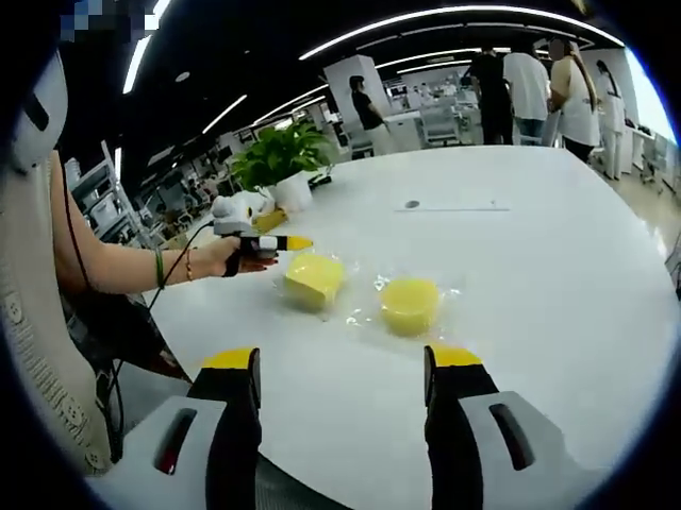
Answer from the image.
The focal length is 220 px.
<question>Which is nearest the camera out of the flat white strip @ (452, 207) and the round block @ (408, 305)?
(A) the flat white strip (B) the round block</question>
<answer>B</answer>
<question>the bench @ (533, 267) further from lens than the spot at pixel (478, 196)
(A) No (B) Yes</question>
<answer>A</answer>
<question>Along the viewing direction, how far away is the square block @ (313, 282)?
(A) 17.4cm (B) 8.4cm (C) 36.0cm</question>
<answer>C</answer>
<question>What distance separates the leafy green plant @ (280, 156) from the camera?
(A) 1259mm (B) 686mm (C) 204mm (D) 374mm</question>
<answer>B</answer>
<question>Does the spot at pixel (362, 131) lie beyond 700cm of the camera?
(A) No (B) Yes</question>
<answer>A</answer>
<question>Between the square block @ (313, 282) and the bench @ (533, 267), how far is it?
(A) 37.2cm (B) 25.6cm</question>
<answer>A</answer>
